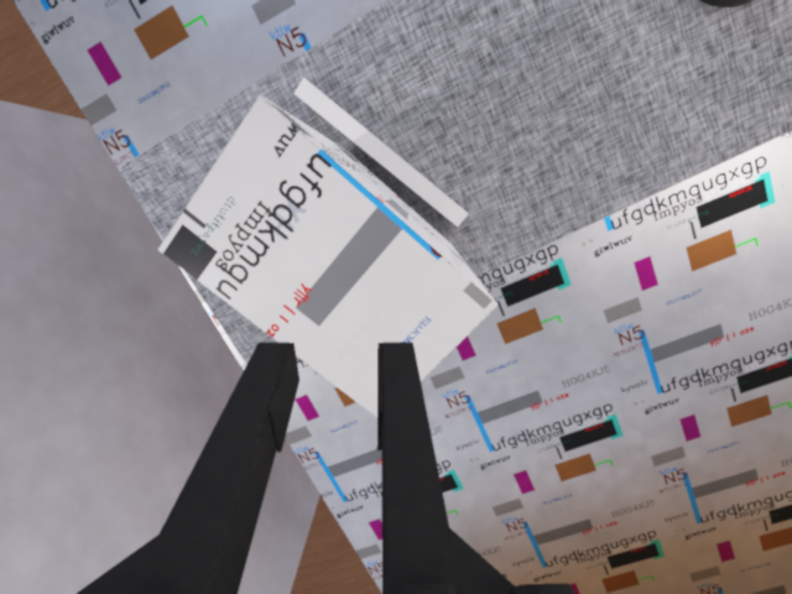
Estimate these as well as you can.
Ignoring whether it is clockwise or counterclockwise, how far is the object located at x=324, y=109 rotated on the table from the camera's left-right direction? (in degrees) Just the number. 38
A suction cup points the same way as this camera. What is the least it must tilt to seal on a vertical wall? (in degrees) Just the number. 74
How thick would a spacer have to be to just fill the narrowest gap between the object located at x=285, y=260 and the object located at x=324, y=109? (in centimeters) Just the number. 0.8
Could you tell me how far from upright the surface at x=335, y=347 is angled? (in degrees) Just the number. 90
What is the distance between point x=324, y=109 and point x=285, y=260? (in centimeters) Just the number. 17.8
